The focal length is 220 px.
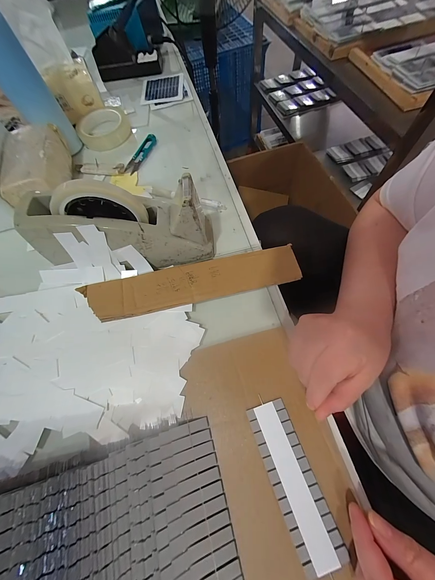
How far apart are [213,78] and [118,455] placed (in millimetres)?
1691

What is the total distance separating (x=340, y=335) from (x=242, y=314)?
0.12m

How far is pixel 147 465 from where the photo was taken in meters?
0.19

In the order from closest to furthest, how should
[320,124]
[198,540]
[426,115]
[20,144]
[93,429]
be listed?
[198,540] → [93,429] → [20,144] → [426,115] → [320,124]

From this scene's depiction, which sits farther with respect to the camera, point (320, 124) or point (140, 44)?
point (320, 124)

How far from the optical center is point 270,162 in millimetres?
806

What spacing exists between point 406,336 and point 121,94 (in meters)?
0.70

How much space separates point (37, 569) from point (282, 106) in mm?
1446

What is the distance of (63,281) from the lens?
0.30 meters

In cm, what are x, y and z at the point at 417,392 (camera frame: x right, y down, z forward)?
(19.7, 10.1, 21.7)

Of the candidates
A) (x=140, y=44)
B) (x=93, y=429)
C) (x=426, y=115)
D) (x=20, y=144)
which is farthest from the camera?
(x=140, y=44)

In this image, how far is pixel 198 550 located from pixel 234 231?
1.123 ft

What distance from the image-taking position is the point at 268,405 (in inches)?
9.00

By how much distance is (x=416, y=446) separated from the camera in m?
0.23

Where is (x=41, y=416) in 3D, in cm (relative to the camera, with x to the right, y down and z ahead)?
(-19.0, 13.6, 23.7)

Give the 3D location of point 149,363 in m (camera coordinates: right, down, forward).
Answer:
(-0.078, 0.084, 0.254)

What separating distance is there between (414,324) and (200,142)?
1.469 feet

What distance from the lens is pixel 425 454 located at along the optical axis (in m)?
0.23

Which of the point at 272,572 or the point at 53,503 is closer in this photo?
the point at 53,503

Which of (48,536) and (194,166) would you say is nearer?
(48,536)

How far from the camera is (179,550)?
0.17m

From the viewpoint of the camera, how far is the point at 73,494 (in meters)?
0.17

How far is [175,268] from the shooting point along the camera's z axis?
28.9 centimetres
